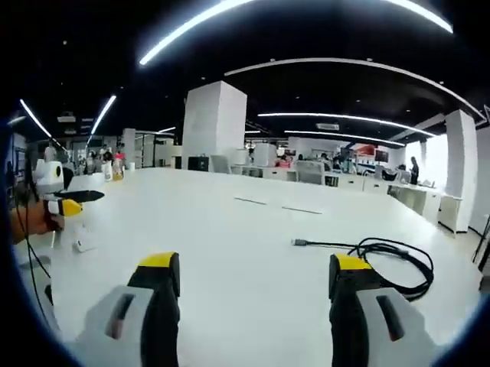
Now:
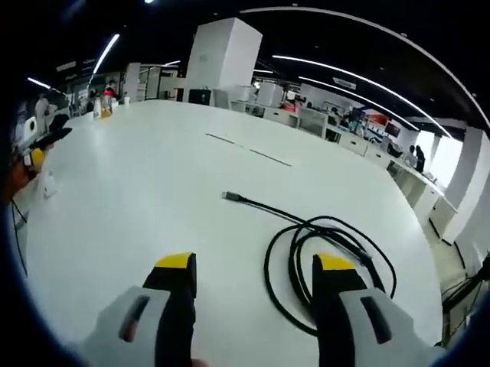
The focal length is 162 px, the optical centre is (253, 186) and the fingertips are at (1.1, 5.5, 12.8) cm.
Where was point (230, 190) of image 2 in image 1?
[296, 239]
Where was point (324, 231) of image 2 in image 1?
[371, 247]
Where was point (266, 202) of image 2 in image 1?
[325, 241]
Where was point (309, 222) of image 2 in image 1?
[359, 245]
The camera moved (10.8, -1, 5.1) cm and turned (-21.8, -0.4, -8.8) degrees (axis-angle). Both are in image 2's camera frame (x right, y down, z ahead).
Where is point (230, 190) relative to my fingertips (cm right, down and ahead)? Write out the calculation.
Match in image 1: (296, 239)
Lens distortion: small
Without the rotation = (296, 239) rotated by (21.8, 0.4, 8.8) degrees = (291, 181)
Parallax in x = 291 - 230 = 61 px
Pixels from centre = 291 - 253 = 38 px
Depth = (focal length * move right - pixels from centre * move ahead) / parallax = (162 * 10.8 - 38 * 5.1) / 61 = (1749.6 - 193.8) / 61 = 1555.8 / 61 = 25.5 cm
Right of the camera ~ -3.8 cm
Down from the camera ~ 0.7 cm
From the fingertips = (right, down, depth) - fingertips = (-3.8, 0.7, 25.5) - (1.1, 5.5, 12.8) = (-4.9, -4.8, 12.7) cm
Is that point where the fingertips would close? no
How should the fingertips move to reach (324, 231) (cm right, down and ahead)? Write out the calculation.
Match in image 1: (371, 247)
Lens distortion: too large to triangulate
Depth ~ 20.2 cm
Right of the camera ~ 9.7 cm
Down from the camera ~ 6.2 cm
From the fingertips = (right, down, depth) - fingertips = (9.7, 6.2, 20.2) - (1.1, 5.5, 12.8) = (8.6, 0.7, 7.4) cm
Is that point where the fingertips would close? no
